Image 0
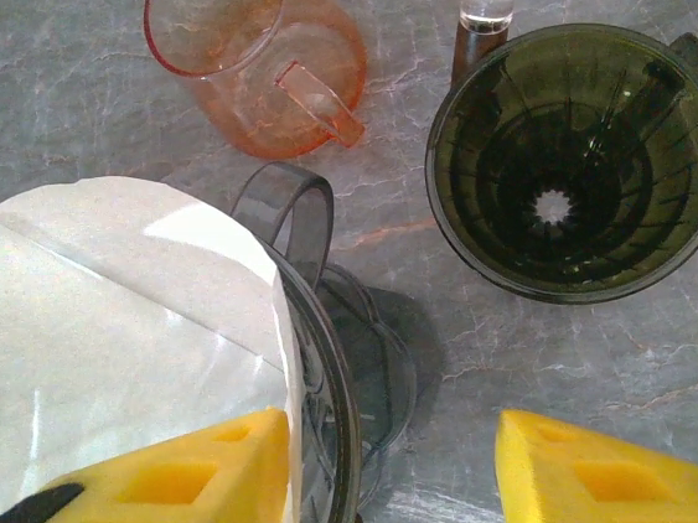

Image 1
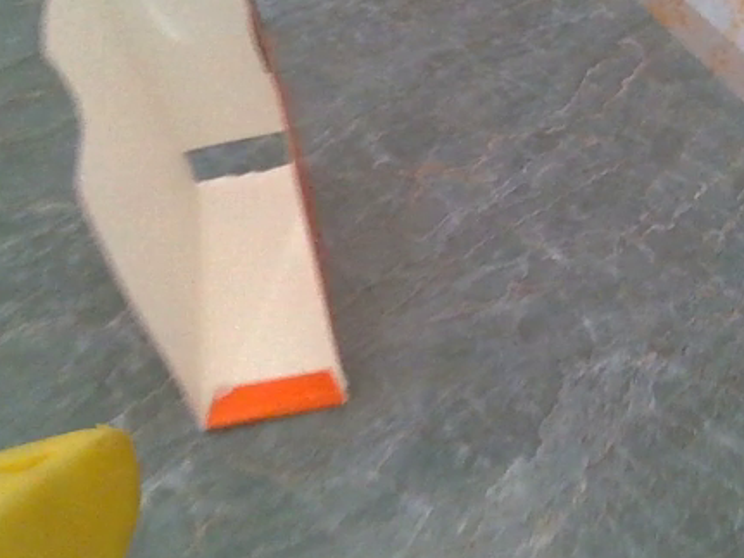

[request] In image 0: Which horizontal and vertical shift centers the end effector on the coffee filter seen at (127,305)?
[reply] left: 6.1cm, up: 1.3cm
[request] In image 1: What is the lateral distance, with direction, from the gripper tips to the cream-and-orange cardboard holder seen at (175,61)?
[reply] left: 12.0cm
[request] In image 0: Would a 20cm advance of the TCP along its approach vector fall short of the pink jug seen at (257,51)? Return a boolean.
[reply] false
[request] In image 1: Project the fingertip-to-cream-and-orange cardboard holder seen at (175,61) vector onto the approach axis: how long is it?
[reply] 19.8cm
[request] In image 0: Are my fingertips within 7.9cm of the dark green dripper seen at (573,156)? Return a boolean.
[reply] false
